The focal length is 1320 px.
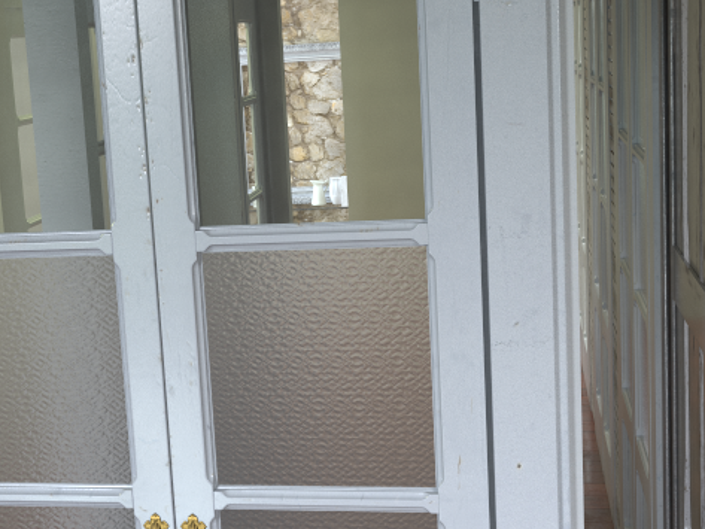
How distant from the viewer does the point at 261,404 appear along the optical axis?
213 cm

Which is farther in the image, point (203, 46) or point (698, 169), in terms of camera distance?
point (698, 169)

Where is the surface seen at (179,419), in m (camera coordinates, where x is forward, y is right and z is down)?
(2.13, -0.28, 0.25)

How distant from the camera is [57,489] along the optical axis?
2193 millimetres

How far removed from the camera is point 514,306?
203 cm

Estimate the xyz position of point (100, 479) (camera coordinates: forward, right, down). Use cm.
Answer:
(219, -42, 36)

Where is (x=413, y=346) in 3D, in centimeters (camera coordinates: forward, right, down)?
(208, 9, 13)

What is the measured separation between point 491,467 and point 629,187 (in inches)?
76.6

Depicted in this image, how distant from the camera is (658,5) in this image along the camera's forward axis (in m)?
3.14

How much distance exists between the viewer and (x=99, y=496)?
7.14ft

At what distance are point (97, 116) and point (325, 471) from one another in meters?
0.68

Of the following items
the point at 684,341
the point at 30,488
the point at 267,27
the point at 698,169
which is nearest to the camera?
the point at 267,27

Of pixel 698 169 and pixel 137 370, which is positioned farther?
pixel 698 169

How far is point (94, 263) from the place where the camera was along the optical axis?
6.95ft

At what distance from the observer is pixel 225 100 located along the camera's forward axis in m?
2.05

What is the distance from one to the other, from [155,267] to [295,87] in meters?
0.37

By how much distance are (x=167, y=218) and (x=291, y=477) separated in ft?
1.53

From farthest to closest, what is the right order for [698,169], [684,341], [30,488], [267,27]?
[684,341]
[698,169]
[30,488]
[267,27]

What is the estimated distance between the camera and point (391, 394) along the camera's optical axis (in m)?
2.10

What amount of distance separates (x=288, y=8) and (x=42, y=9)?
395 millimetres

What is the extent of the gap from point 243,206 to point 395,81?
1.01 ft

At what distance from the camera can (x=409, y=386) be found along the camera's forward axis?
6.88 ft
